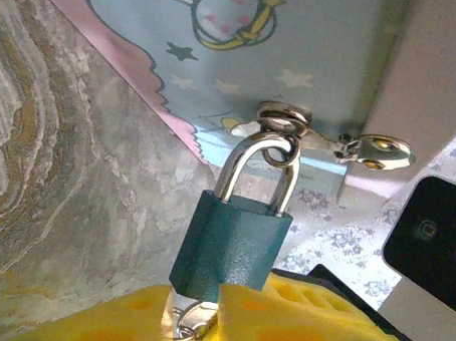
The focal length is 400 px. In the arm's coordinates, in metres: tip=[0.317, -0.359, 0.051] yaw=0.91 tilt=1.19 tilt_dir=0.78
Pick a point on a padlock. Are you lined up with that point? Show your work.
Padlock: pixel (232, 242)
Where the gripper would land if lowered straight down: (76, 264)
Error right in the picture ≈ 0.008 m
Error up in the picture ≈ 0.015 m
Picture right, in the arm's axes = (cos(yaw), sin(yaw)) = (cos(0.91), sin(0.91)) = (0.614, 0.790)
Picture up, in the arm's axes = (-sin(yaw), cos(yaw)) = (-0.790, 0.614)
Move = error right * picture right + error up * picture up = 0.008 * (0.614, 0.790) + 0.015 * (-0.790, 0.614) = (-0.007, 0.016) m
Goal = tip + move = (0.317, -0.359) + (-0.007, 0.016) = (0.310, -0.343) m
Distance to move = sqrt((-0.007)^2 + 0.016^2) = 0.017 m
Lined up (within 0.02 m)? 0.017 < 0.02, so yes
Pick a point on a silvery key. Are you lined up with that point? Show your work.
Silvery key: pixel (187, 326)
Where the gripper would land if lowered straight down: (76, 264)
Error right in the picture ≈ 0.000 m
Error up in the picture ≈ -0.008 m
Picture right, in the arm's axes = (cos(yaw), sin(yaw)) = (cos(0.91), sin(0.91)) = (0.614, 0.790)
Picture up, in the arm's axes = (-sin(yaw), cos(yaw)) = (-0.790, 0.614)
Move = error right * picture right + error up * picture up = 0.000 * (0.614, 0.790) + (-0.008) * (-0.790, 0.614) = (0.006, -0.005) m
Goal = tip + move = (0.317, -0.359) + (0.006, -0.005) = (0.323, -0.364) m
Distance to move = sqrt(0.006^2 + (-0.005)^2) = 0.008 m
Lined up (within 0.02 m)? 0.008 < 0.02, so yes
